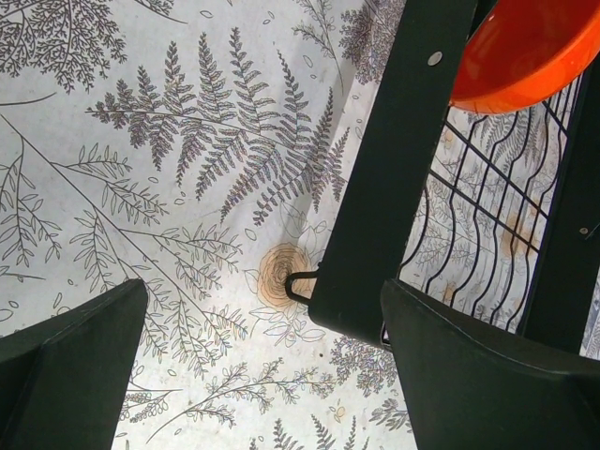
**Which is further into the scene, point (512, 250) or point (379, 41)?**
Point (512, 250).

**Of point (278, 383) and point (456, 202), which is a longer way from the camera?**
Point (456, 202).

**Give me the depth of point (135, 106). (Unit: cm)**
18.1 cm.

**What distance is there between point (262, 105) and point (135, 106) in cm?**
7.1 cm.

